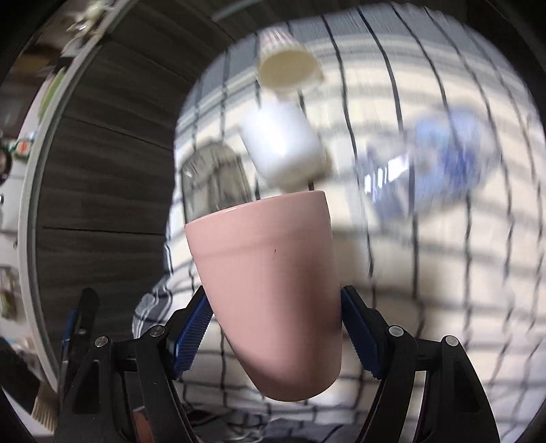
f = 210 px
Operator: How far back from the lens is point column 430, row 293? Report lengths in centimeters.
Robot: 14.5 cm.
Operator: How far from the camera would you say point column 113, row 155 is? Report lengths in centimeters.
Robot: 58.8 cm.
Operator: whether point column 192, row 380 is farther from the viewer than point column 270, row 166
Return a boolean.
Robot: True
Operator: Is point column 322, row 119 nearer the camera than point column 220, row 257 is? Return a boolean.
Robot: False
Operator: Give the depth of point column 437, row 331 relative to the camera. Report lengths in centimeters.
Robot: 13.6 cm.
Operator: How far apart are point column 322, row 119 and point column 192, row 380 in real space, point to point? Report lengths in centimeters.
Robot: 37.4 cm.
